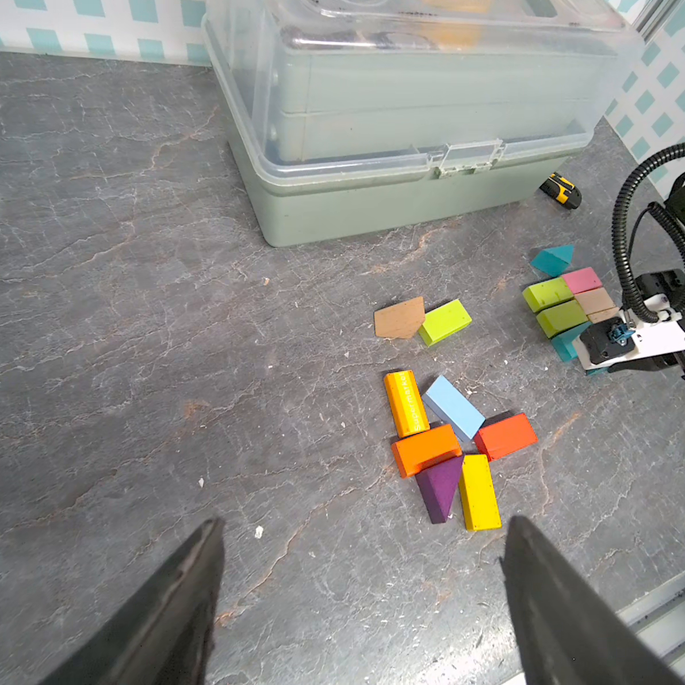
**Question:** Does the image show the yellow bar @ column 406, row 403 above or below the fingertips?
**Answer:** above

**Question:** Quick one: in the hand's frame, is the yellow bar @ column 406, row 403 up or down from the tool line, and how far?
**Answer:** 13.7 centimeters down

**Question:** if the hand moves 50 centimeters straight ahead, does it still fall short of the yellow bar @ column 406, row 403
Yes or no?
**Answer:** no

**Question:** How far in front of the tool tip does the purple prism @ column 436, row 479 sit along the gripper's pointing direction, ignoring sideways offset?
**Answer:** 18.0 centimeters

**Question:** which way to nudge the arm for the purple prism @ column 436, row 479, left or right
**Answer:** right

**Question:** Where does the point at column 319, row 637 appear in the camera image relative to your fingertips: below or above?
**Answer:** below

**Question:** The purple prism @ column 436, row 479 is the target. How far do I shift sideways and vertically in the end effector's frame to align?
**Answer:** 6.4 centimeters to the right / 17.1 centimeters down

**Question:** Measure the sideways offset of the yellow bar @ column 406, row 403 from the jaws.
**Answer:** 4.1 centimeters to the right

